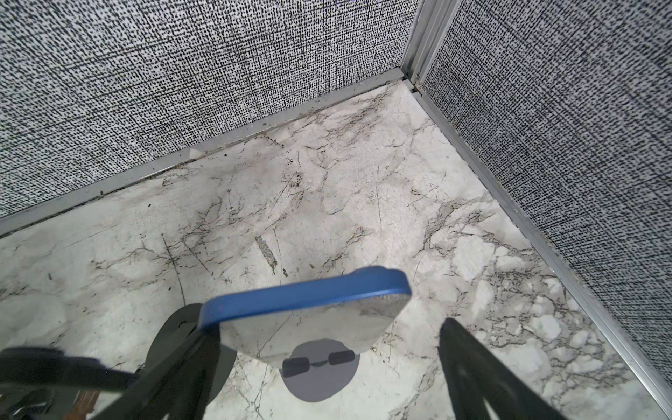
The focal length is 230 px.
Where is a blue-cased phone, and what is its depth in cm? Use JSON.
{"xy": [309, 294], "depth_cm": 7.2}
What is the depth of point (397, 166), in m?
0.319
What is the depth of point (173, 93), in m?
0.280
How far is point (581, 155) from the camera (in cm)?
27.0
